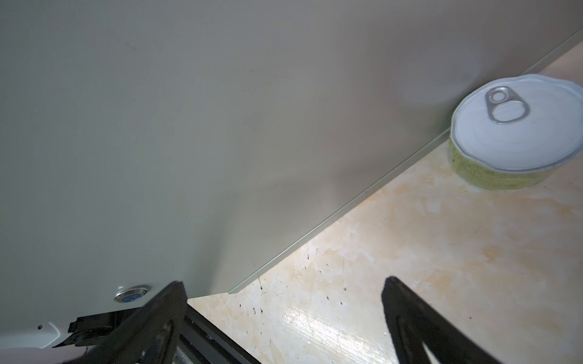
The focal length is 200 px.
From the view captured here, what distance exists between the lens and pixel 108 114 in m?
0.078

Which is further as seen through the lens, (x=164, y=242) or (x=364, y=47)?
(x=164, y=242)

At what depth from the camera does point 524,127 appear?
0.151 m

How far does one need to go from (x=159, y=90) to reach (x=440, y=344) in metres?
0.126

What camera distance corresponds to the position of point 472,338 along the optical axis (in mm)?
177

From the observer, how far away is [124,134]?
0.283 feet

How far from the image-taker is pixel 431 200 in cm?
22.0

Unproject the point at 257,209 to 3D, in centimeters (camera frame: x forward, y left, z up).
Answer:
(17.6, 2.2, -3.0)

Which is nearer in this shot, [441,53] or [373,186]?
[441,53]

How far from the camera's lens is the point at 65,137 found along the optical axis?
3.08 inches

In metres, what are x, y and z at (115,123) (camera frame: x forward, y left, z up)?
(0.082, 0.067, 0.018)

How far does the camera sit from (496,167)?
15.5 centimetres

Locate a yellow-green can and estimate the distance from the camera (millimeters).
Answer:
[516, 132], 152 millimeters

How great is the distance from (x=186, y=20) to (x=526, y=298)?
11.36 inches

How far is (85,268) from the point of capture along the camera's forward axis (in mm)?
137

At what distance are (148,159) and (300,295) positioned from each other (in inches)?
10.07

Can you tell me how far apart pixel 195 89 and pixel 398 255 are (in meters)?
0.245

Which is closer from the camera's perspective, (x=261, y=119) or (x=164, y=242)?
(x=261, y=119)
